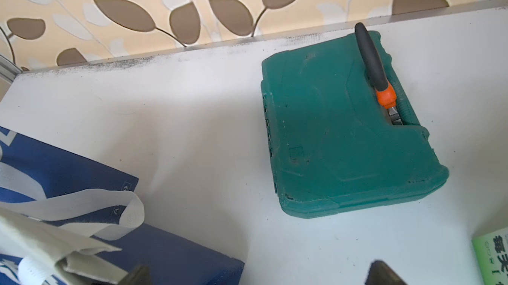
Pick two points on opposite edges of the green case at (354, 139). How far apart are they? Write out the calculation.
Actual size ≈ 23.3 cm
Edge pixels: (337, 38), (366, 207)
Size in pixels = √((366 − 337)² + (207 − 38)²) = 171 px
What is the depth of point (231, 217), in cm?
35.8
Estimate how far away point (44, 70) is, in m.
0.653
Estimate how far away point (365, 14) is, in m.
0.492
